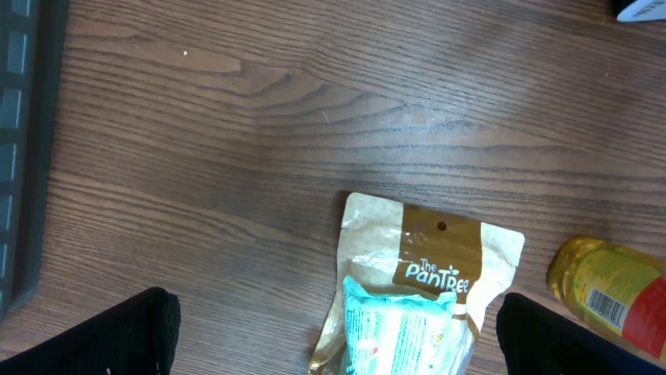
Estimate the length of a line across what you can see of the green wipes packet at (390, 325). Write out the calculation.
Actual size ≈ 7.3 cm
Endpoints: (345, 324), (451, 327)
Apparent size = √((451 − 345)² + (327 − 324)²) = 106 px
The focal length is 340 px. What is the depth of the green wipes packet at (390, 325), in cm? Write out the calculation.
Distance = focal length × actual size ÷ apparent size = 340 × 7.3 ÷ 106 = 23.4 cm
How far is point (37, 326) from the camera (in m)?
0.299
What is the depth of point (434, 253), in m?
0.246
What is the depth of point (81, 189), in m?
0.279
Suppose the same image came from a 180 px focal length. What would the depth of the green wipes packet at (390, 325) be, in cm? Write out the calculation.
Distance = focal length × actual size ÷ apparent size = 180 × 7.3 ÷ 106 = 12.4 cm
